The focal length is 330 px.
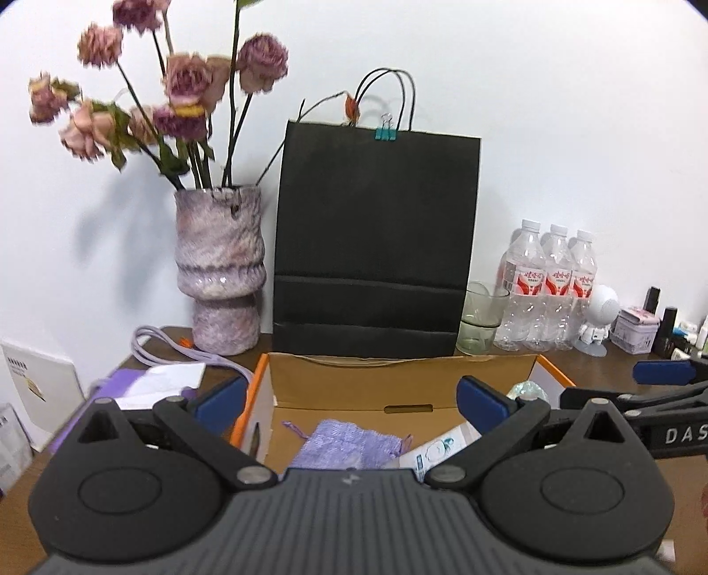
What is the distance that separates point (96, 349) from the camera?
1.947 feet

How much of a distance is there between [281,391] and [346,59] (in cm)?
49.1

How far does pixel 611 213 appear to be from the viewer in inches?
19.68

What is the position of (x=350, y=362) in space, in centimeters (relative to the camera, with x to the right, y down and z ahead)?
(-0.1, 7.0, 35.0)

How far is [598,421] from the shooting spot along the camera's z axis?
0.074 meters

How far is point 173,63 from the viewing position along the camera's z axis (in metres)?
0.237

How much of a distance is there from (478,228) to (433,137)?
0.653ft

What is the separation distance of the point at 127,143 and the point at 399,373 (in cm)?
43.1

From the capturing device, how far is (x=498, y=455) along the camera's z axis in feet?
0.211

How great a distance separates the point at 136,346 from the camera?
414 mm

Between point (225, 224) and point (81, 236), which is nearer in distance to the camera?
point (225, 224)

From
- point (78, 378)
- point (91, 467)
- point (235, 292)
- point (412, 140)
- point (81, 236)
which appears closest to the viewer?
point (91, 467)

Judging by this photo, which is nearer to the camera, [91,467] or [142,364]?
[91,467]

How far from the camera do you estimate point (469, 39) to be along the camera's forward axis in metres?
0.404

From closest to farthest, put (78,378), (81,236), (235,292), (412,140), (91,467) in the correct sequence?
(91,467) → (412,140) → (235,292) → (81,236) → (78,378)

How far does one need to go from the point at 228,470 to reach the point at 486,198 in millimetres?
547

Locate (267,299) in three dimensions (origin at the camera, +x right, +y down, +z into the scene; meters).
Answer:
(-0.139, 0.003, 0.532)

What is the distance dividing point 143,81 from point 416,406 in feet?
2.280

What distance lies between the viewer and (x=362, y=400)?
36.4 cm

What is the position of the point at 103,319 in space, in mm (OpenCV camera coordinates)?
(-539, 48, 568)

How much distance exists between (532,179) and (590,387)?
363 mm

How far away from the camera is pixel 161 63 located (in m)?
0.256

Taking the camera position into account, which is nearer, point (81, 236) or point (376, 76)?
point (376, 76)
